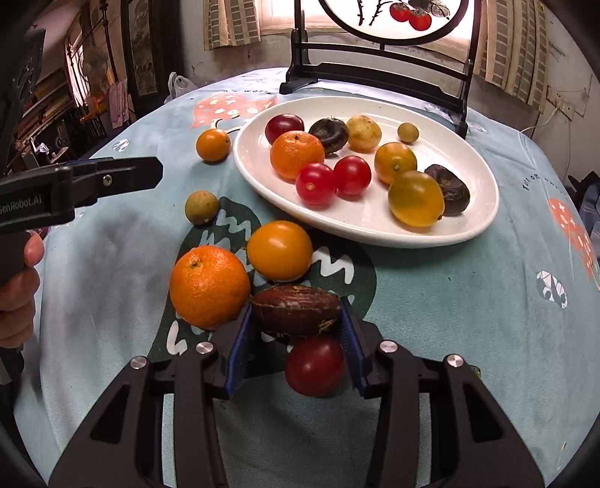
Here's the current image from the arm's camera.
**Question:** Please determine whether the brown wrinkled fruit seen at column 296, row 310 is closer to the camera than the white plate seen at column 483, row 210. Return a boolean.
**Answer:** True

**Question:** Please determine whether the red tomato seen at column 315, row 366 is closer to the camera than the small orange seen at column 213, row 144. Return a boolean.
**Answer:** True

**Question:** Please determine whether the yellow-orange fruit seen at column 278, row 250 is closer to the camera than the small yellow-green fruit seen at column 202, row 207. Return a boolean.
**Answer:** True

**Question:** Please determine whether the spot at pixel column 297, row 371 is closer to the camera than the spot at pixel column 143, row 80. Return a boolean.
**Answer:** True

**Question:** Please determine whether the spot at pixel column 223, row 434 is closer to the camera than the spot at pixel column 115, row 225. Return a boolean.
**Answer:** True

